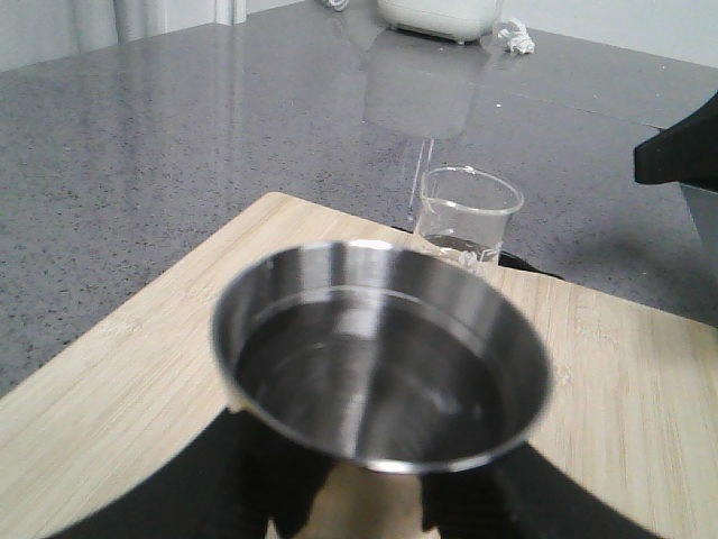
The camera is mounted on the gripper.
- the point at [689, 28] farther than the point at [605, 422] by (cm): 89.9
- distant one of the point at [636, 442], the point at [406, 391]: point at [636, 442]
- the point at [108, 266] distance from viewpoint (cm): 29.6
